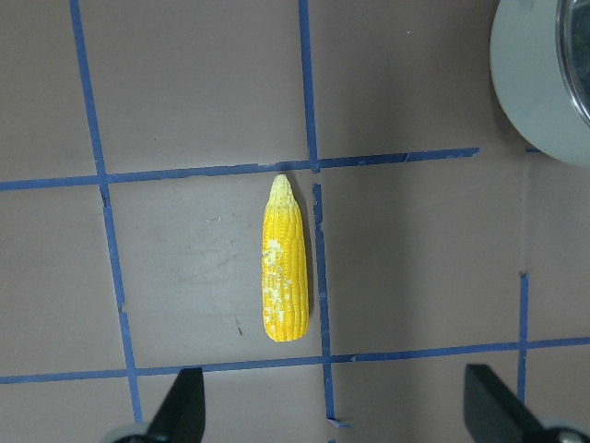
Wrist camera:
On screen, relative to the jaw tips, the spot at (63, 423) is lower.
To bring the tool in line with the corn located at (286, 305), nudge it left.
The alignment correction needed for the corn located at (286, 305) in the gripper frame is 3 cm left and 7 cm down.
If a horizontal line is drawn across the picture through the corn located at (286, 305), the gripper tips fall below it.
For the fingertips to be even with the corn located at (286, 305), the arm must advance 31 cm.
